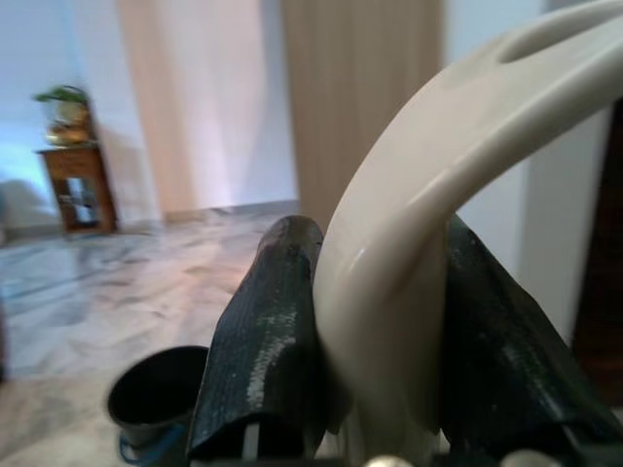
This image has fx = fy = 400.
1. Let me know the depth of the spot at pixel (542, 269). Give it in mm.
Estimated at 838 millimeters.
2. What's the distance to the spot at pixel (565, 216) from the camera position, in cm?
The spot at pixel (565, 216) sits about 81.0 centimeters away.
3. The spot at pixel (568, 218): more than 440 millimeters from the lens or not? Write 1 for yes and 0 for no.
1
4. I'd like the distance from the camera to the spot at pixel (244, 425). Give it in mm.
It's roughly 76 millimeters from the lens.
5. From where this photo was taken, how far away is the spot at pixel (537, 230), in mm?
Approximately 814 millimeters.
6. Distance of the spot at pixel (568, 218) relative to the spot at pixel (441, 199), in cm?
Approximately 88.0 centimeters.
